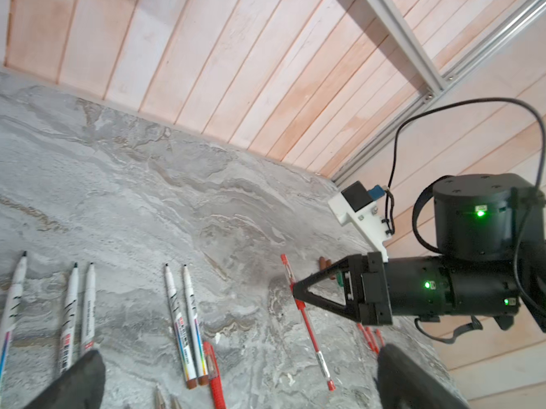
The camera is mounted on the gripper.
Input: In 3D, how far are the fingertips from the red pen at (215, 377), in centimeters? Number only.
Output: 24.0
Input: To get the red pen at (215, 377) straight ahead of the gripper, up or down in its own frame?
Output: down
